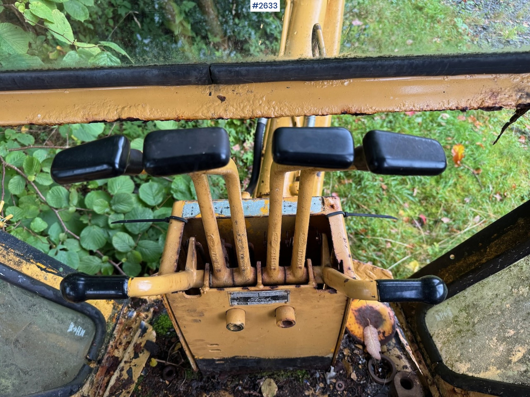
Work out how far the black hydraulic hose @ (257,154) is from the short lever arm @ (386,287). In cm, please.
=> 47.8 cm
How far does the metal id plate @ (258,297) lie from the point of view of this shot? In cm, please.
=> 62.6 cm
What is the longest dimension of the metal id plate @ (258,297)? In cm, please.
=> 8.5 cm
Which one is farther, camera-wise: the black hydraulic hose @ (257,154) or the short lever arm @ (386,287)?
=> the black hydraulic hose
